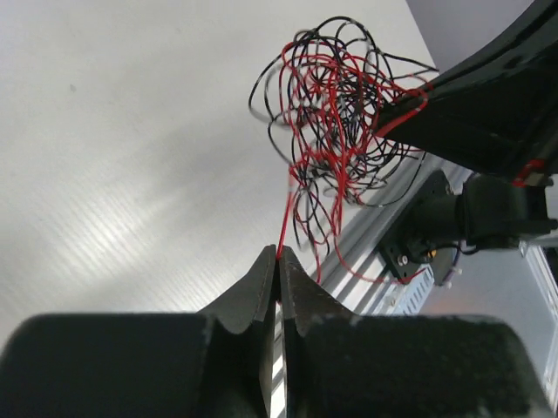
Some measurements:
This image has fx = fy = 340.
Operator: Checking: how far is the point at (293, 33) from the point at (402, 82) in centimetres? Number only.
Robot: 21
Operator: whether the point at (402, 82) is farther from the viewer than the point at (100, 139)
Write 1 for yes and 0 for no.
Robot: 1
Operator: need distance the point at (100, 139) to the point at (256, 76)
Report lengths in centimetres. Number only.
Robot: 17
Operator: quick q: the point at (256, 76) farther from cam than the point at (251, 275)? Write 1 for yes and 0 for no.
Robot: 1
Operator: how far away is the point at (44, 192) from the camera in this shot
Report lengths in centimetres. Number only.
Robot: 24
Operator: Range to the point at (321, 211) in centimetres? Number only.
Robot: 38
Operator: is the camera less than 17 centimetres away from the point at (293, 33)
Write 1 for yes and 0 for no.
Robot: 0
